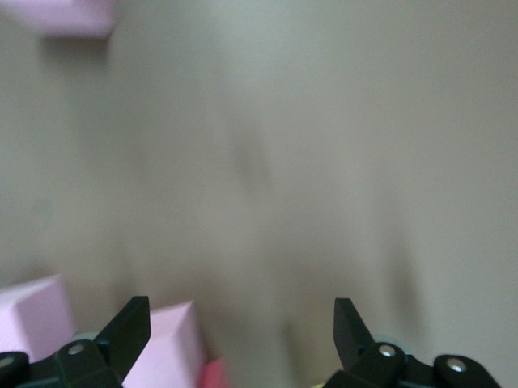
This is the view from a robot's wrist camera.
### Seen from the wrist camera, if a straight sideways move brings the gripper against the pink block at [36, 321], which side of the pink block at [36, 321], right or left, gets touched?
Right

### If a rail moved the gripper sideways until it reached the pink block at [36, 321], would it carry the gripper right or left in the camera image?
Left

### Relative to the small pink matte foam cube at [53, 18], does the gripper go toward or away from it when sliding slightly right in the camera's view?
Away from

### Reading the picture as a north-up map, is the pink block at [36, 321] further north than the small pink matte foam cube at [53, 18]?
No

